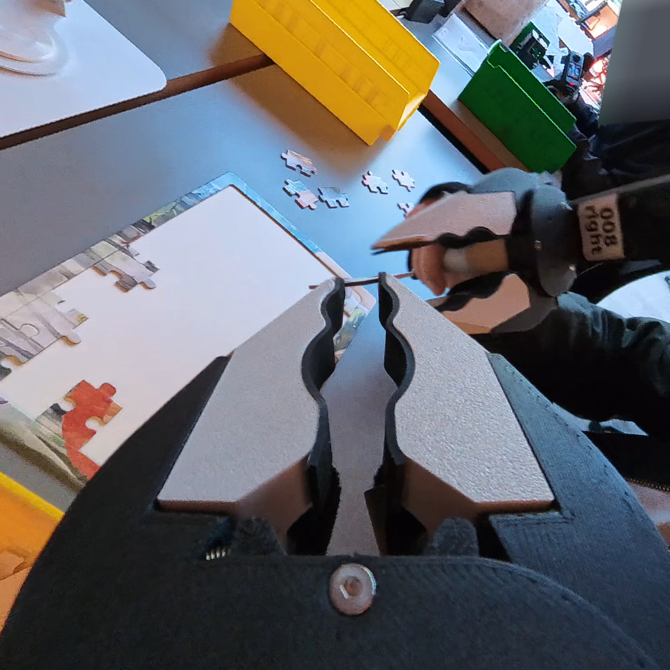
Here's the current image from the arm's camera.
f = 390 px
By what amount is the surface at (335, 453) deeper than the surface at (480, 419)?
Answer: 26.9 centimetres
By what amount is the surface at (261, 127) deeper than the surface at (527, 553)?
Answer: 43.2 centimetres
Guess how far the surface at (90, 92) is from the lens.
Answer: 38.0 centimetres
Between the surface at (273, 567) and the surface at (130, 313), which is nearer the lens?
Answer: the surface at (273, 567)
